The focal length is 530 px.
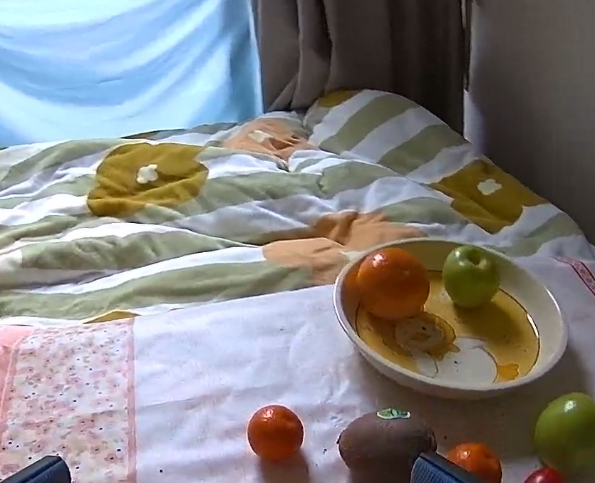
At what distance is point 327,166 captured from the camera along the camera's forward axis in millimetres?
1070

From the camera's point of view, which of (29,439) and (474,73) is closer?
(29,439)

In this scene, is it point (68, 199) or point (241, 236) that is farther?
point (68, 199)

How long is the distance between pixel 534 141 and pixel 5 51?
4.959ft

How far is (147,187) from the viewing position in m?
1.050

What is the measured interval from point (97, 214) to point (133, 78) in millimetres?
687

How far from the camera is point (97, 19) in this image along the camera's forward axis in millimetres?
1418

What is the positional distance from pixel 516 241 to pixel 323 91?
73.1 cm

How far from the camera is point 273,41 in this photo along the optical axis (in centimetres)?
138.3

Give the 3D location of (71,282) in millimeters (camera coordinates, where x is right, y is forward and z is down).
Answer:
(-386, 854, 62)

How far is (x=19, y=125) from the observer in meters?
1.470

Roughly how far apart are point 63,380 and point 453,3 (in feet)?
4.819

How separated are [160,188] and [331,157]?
1.233 ft

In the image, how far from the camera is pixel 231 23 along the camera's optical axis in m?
1.536

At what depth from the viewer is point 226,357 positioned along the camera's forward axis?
0.425 m

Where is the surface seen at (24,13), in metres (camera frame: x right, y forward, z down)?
(-0.774, 1.335, -0.719)

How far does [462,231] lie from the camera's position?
3.043 feet

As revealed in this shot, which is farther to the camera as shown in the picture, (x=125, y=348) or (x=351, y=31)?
(x=351, y=31)

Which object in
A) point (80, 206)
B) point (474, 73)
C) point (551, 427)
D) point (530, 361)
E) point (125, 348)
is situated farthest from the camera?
point (474, 73)

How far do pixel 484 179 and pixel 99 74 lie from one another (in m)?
1.130

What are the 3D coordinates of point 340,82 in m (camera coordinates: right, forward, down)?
(0.120, 1.376, -0.427)

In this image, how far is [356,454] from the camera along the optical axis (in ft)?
1.016

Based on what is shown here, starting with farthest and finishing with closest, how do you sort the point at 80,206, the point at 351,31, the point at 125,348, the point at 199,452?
1. the point at 351,31
2. the point at 80,206
3. the point at 125,348
4. the point at 199,452
